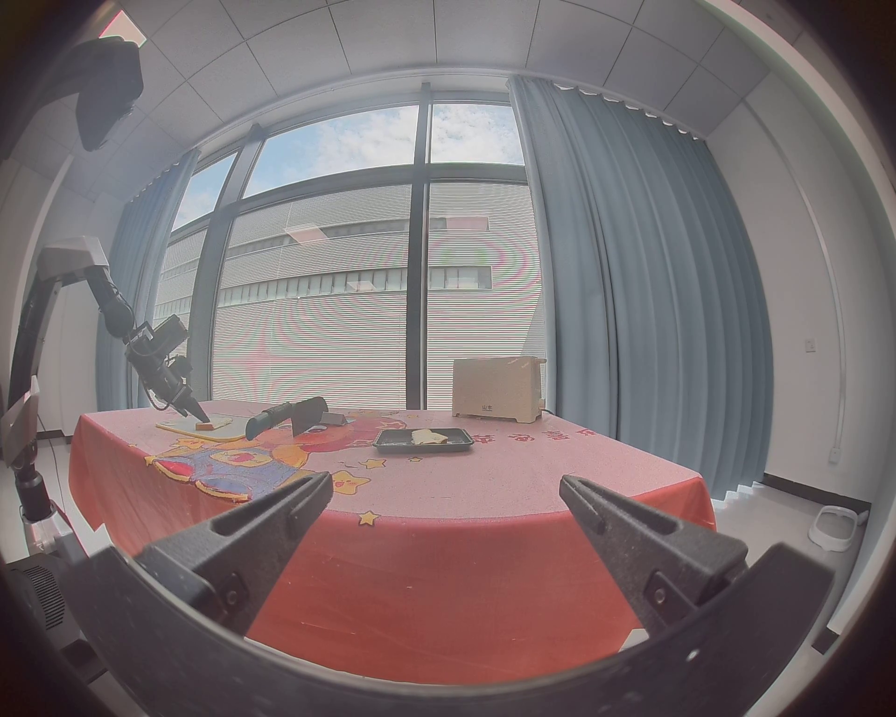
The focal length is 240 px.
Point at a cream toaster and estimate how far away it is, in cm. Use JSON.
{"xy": [498, 387], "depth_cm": 59.4}
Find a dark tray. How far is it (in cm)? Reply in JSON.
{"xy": [393, 445], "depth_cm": 35.5}
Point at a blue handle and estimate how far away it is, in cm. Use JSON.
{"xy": [285, 415], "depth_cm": 36.3}
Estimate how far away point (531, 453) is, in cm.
34.5
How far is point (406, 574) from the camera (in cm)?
16.4
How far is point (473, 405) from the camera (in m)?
0.626
